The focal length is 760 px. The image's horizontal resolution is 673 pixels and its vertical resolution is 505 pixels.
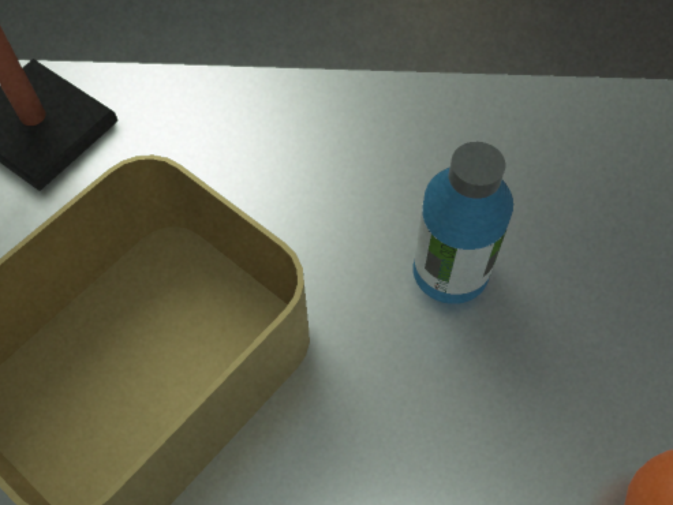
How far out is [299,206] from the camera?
1.835 ft

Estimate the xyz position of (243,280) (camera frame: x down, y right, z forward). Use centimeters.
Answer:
(1.9, -6.4, 52.6)

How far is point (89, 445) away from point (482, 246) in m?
0.271

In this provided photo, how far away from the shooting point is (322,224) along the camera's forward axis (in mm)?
552

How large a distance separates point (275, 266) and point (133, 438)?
0.456 feet

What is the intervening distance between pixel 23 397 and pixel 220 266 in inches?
6.03

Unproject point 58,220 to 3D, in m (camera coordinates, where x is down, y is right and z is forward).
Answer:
(-0.019, -0.169, 0.459)

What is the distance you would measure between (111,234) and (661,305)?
375mm

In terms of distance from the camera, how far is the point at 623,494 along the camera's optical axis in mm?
455

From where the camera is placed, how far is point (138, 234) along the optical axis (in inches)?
21.12

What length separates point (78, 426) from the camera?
476 mm

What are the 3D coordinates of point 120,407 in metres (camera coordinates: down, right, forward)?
(0.099, -0.137, 0.482)

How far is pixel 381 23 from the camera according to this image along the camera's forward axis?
5.848ft

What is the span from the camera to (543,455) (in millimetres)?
468

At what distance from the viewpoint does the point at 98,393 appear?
486 millimetres

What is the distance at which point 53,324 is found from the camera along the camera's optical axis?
1.676 ft
